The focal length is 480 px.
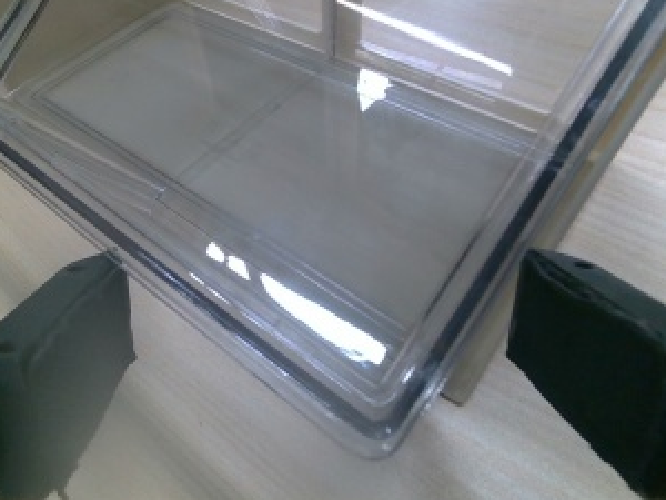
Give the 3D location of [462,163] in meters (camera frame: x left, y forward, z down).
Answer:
(-0.054, 0.210, -0.037)

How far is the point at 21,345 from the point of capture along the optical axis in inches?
2.36

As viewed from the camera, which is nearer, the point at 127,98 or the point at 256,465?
the point at 256,465

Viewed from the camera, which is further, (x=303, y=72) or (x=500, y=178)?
(x=303, y=72)

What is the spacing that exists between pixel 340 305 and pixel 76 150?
15.0 cm

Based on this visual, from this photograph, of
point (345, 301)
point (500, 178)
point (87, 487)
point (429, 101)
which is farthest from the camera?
point (429, 101)

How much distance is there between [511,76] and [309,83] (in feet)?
0.32

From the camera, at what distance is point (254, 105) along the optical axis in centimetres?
23.5

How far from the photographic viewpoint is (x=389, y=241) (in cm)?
18.6

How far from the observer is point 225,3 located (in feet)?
0.97

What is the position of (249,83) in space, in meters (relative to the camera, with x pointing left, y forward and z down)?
(0.043, 0.246, -0.086)

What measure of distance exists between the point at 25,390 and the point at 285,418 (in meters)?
0.10

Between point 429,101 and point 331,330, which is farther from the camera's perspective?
point 429,101

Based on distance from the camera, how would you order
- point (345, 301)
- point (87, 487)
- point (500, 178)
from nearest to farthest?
1. point (87, 487)
2. point (345, 301)
3. point (500, 178)

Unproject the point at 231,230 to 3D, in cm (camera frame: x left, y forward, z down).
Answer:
(4.1, 19.1, -0.8)

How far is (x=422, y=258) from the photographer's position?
0.596 feet

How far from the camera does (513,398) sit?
15.3cm

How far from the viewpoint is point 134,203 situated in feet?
0.65

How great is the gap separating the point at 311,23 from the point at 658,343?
0.26 metres

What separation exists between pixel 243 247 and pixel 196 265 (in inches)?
0.75

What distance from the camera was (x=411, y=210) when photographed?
0.642ft

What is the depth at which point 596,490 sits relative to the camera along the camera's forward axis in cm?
13.9

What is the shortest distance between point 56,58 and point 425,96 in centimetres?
20.8
